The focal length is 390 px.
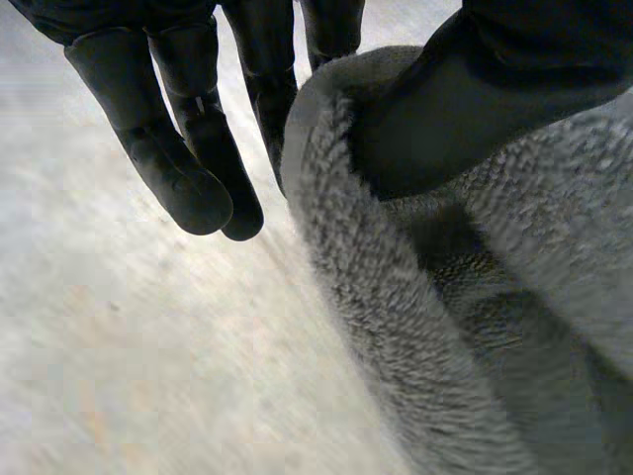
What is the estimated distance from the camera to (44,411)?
0.55m

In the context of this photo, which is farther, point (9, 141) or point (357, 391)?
point (9, 141)

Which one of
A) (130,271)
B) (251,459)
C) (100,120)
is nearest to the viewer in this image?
(251,459)

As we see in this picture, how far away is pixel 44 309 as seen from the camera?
23.91 inches

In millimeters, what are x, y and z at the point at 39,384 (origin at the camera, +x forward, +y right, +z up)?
(562, -407, -210)

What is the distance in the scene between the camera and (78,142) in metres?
0.75

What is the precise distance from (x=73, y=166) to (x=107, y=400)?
0.43 m

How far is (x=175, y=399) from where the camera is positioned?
56.8 cm

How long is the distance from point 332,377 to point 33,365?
0.45m

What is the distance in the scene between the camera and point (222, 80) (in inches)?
34.68

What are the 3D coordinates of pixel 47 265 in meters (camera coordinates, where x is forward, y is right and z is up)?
(0.637, -0.446, -0.041)

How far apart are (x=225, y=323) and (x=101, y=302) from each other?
0.662ft

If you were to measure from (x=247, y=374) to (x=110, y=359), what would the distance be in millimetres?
210

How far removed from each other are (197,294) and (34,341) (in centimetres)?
24.8

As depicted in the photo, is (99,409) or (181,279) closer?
(99,409)

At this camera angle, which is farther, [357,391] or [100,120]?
[100,120]

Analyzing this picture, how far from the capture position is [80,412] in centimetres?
55.1

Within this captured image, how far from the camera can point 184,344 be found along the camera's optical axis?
60.3 centimetres

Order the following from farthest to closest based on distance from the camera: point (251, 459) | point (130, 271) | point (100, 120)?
1. point (100, 120)
2. point (130, 271)
3. point (251, 459)

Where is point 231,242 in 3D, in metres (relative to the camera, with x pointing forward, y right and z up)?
(0.690, -0.152, -0.004)

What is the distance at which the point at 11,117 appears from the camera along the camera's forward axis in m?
0.76

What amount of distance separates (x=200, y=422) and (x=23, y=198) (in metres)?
0.51

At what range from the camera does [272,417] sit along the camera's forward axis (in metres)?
0.56
